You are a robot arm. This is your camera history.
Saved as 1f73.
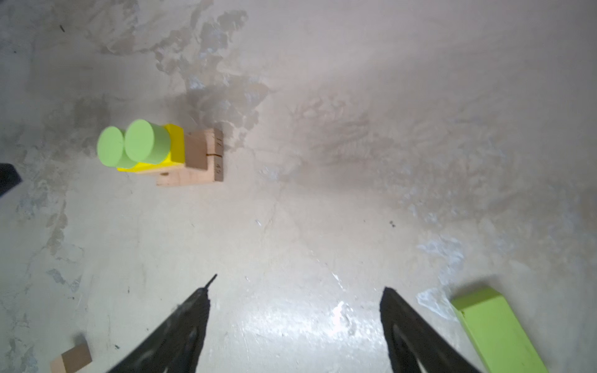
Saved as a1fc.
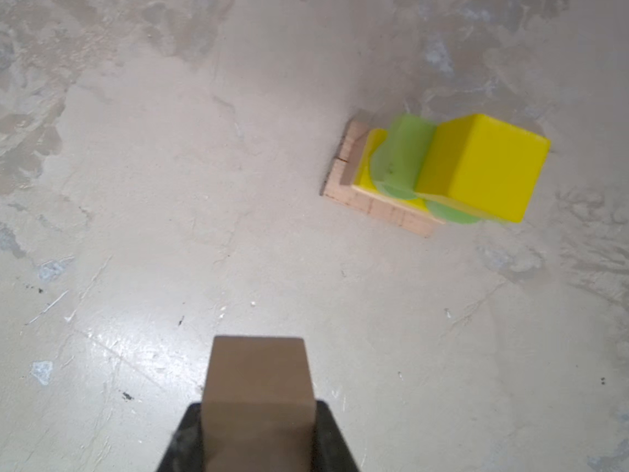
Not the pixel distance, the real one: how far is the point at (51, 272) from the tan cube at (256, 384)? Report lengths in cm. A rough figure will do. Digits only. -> 23
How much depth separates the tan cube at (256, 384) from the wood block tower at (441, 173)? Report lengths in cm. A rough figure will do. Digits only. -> 6
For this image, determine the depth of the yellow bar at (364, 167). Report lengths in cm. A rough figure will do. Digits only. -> 20
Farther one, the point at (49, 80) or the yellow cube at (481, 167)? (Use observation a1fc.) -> point at (49, 80)
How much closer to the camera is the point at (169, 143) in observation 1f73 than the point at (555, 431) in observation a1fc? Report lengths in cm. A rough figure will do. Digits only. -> 14
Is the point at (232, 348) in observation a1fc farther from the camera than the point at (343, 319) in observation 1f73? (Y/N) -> N
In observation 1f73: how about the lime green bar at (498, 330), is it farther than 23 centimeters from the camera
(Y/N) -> N
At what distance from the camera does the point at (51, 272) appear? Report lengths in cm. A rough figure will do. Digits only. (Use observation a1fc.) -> 24
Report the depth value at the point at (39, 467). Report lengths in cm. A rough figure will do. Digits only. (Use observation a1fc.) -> 25
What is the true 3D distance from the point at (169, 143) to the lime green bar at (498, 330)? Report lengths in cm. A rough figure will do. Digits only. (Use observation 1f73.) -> 27
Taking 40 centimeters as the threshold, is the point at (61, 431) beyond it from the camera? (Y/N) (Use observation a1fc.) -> N
